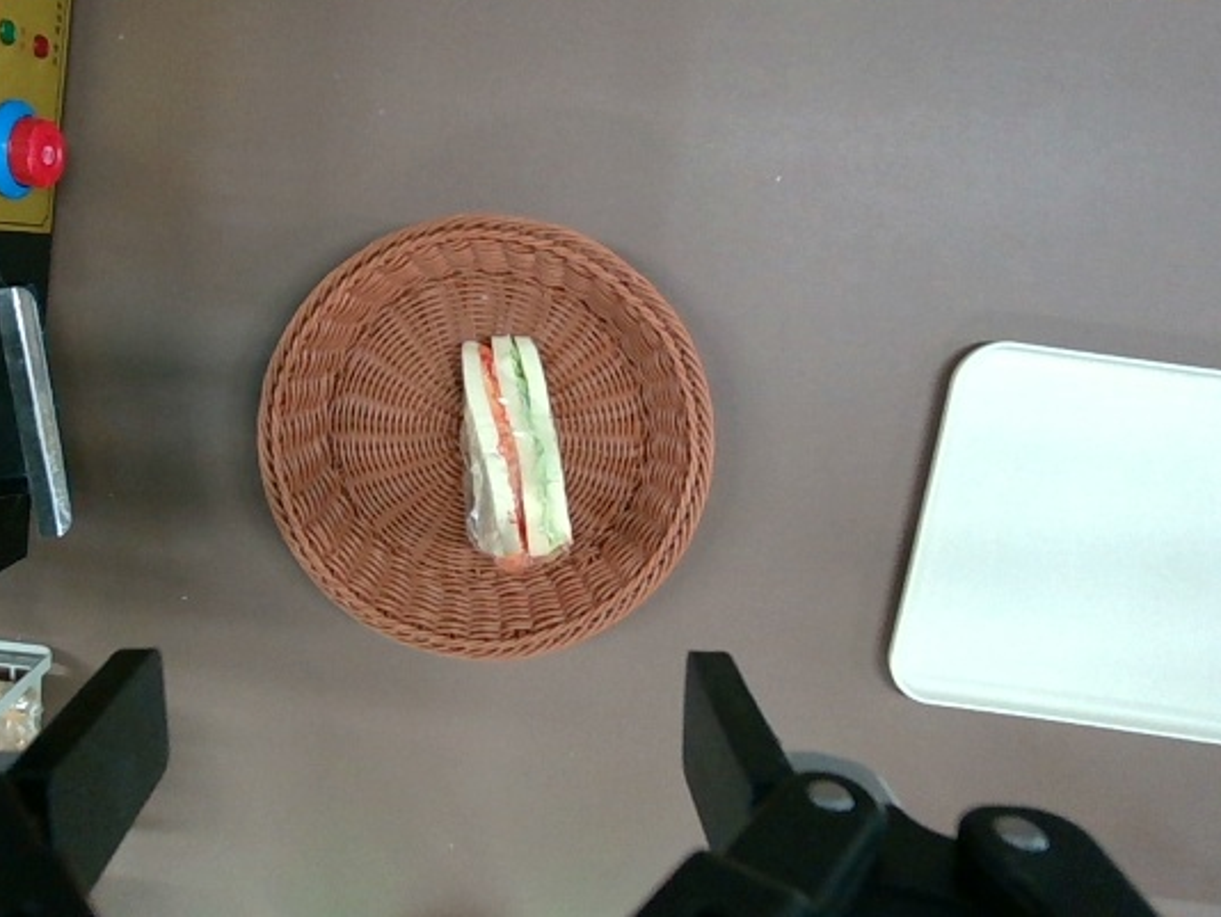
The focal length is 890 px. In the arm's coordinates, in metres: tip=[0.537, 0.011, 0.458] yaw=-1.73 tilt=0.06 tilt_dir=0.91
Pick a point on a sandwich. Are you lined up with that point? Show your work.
Sandwich: pixel (515, 449)
Going straight down, the gripper lands at: (508, 372)
Offset right in the picture ~ 0.005 m
Offset up in the picture ~ -0.045 m
Picture right, in the arm's axes = (cos(yaw), sin(yaw)) = (cos(-1.73), sin(-1.73)) = (-0.159, -0.987)
Picture up, in the arm's axes = (-sin(yaw), cos(yaw)) = (0.987, -0.159)
Move = offset right * picture right + offset up * picture up = 0.005 * (-0.159, -0.987) + (-0.045) * (0.987, -0.159) = (-0.045, 0.002) m
New position = tip + move = (0.537, 0.011) + (-0.045, 0.002) = (0.492, 0.013) m
Length of the move = sqrt((-0.045)**2 + 0.002**2) = 0.045 m
Lined up (within 0.02 m)? 0.045 >= 0.02, so no
